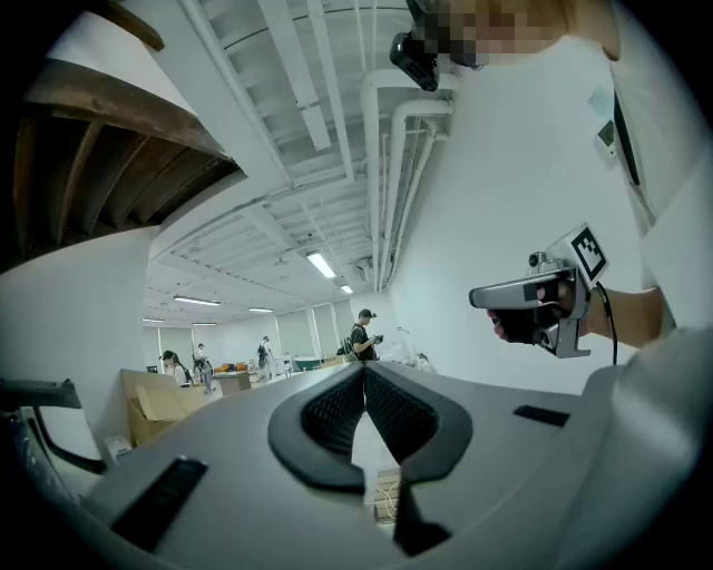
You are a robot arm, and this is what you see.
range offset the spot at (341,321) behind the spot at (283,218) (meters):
3.21
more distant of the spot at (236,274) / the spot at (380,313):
spot at (380,313)
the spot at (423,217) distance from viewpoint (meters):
1.67
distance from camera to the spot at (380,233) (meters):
2.13
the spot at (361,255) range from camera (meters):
3.37
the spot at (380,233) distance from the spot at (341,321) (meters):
3.53
